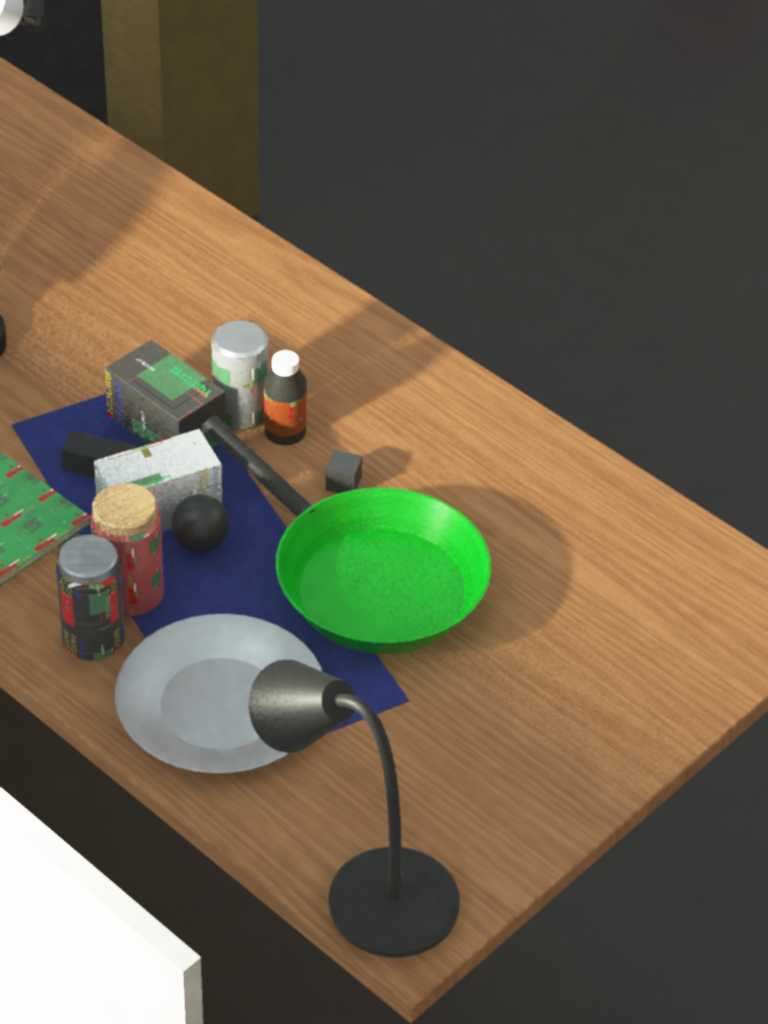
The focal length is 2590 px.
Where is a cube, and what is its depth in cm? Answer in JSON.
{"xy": [343, 472], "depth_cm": 299.9}
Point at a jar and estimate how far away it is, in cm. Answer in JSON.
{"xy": [133, 542], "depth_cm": 278.6}
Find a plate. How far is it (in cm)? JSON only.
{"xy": [202, 690], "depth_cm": 279.5}
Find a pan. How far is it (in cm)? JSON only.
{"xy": [372, 560], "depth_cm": 294.0}
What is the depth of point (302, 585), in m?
2.910
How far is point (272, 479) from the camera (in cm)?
295.7
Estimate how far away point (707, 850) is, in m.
3.559
